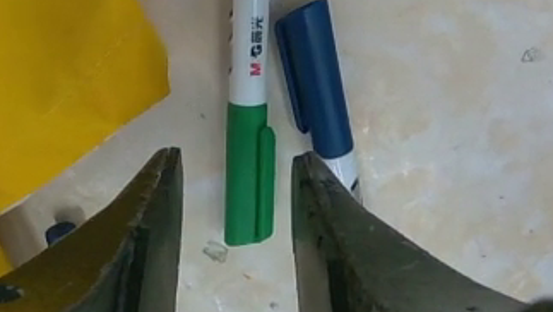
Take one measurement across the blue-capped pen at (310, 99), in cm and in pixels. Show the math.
Real span ≈ 1.4 cm
Endpoints: (290, 103), (342, 93)
Span in pixels = √((342 − 290)² + (103 − 93)²) = 53 px
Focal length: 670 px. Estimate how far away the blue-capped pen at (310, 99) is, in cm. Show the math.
Distance = focal length × real span / span in pixels = 670 × 1.4 / 53 = 17.7 cm
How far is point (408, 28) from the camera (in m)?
0.178
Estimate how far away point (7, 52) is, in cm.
15.8
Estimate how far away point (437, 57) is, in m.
0.180
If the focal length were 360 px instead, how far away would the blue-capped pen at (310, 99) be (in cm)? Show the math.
Distance = focal length × real span / span in pixels = 360 × 1.4 / 53 = 9.5 cm
